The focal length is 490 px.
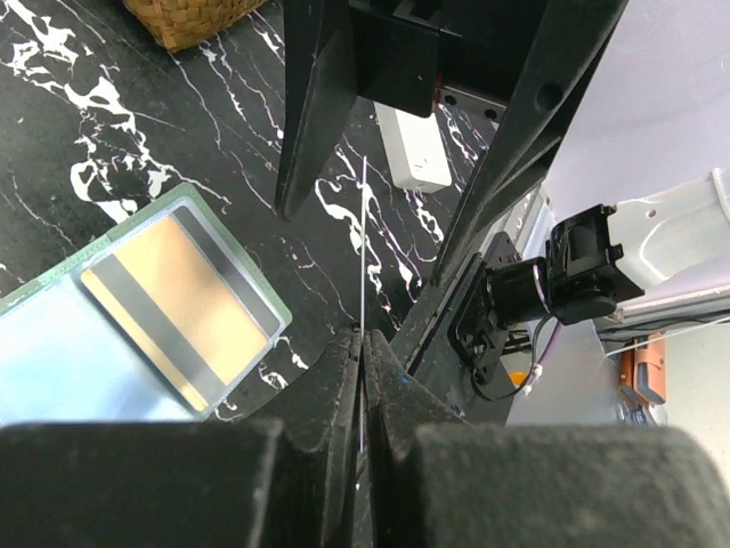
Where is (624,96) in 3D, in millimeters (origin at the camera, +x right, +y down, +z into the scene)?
(330, -225, 621)

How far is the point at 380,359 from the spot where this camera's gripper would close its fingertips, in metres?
0.04

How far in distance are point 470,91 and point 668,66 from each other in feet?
1.68

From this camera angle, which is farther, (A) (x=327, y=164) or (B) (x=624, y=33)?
(B) (x=624, y=33)

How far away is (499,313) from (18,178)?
41.9 centimetres

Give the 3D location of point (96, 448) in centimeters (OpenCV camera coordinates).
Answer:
(-1.8, 1.2, 3.3)

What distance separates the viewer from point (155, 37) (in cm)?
29.5

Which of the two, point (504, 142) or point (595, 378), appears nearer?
point (504, 142)

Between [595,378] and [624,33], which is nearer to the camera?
[624,33]

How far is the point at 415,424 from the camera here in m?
0.08

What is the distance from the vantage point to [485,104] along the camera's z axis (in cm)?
22.3

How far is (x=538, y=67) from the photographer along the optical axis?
6.35 inches

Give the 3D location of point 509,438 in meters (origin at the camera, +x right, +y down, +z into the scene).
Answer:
(0.010, 0.011, 0.033)

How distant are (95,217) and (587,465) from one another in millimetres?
263

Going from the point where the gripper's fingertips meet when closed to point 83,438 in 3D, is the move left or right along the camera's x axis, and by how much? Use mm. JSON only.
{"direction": "left", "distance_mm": 18}

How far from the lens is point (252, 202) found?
12.72 inches

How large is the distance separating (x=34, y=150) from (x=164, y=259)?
0.08 metres

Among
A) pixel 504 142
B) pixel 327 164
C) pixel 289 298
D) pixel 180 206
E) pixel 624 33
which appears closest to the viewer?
pixel 504 142

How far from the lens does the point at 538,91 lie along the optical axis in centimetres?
16.6

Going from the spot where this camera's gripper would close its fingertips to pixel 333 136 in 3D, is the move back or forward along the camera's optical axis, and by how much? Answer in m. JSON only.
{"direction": "forward", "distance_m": 0.078}

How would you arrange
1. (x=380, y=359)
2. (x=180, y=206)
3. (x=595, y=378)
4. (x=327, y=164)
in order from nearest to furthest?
(x=380, y=359), (x=180, y=206), (x=327, y=164), (x=595, y=378)

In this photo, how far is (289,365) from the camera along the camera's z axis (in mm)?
310

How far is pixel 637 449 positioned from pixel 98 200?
0.884 feet

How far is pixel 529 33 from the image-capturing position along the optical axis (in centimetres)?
18.2

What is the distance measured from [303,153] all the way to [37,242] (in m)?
0.13

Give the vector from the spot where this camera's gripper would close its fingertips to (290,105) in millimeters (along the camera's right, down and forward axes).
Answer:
(-28, -86, 47)

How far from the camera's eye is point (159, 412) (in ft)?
0.76
